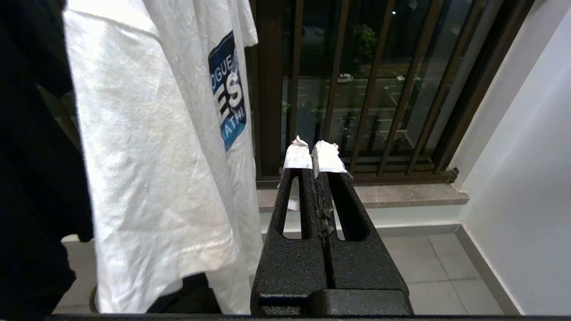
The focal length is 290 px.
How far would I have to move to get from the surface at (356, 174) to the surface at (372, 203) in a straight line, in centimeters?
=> The distance is about 13.1 cm.
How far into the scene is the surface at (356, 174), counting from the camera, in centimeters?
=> I'd say 112.8 cm.
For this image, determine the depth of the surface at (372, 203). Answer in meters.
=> The depth is 1.070 m.
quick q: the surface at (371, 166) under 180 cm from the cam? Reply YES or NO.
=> YES
